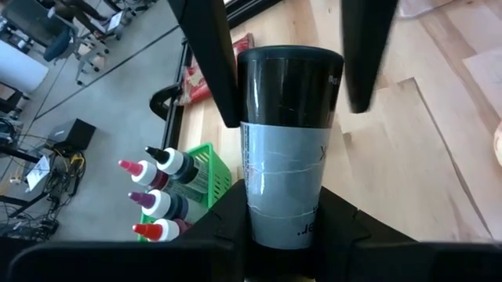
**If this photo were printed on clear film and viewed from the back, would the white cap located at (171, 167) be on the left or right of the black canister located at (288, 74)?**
Right

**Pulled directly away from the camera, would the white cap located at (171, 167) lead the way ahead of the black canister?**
Yes

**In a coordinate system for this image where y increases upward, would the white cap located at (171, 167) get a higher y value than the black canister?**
No

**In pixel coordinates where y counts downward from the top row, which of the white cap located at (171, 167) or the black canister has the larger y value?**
The white cap

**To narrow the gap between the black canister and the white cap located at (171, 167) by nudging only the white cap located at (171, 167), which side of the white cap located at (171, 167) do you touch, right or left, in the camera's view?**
Left

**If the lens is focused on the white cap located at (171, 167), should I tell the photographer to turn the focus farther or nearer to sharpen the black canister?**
Nearer

